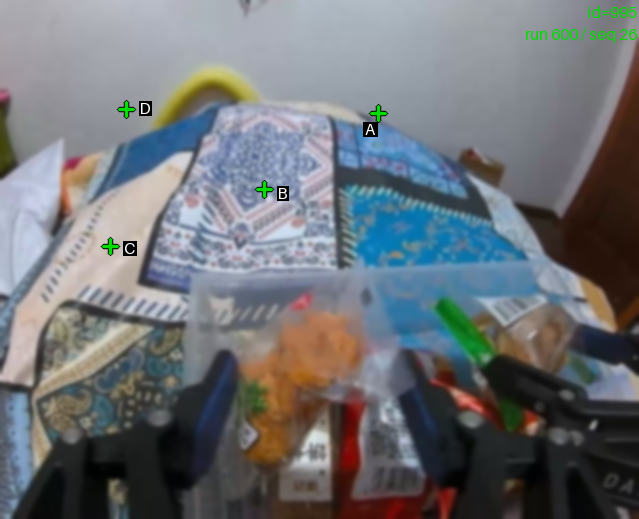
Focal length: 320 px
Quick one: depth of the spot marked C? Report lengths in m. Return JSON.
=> {"estimate_m": 0.241}
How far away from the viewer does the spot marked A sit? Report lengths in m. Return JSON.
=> {"estimate_m": 1.198}
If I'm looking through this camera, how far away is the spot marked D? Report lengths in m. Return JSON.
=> {"estimate_m": 0.966}
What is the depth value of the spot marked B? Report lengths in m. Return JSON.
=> {"estimate_m": 0.321}
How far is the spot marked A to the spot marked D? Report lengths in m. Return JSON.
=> {"estimate_m": 1.009}
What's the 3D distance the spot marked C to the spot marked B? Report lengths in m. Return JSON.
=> {"estimate_m": 0.164}
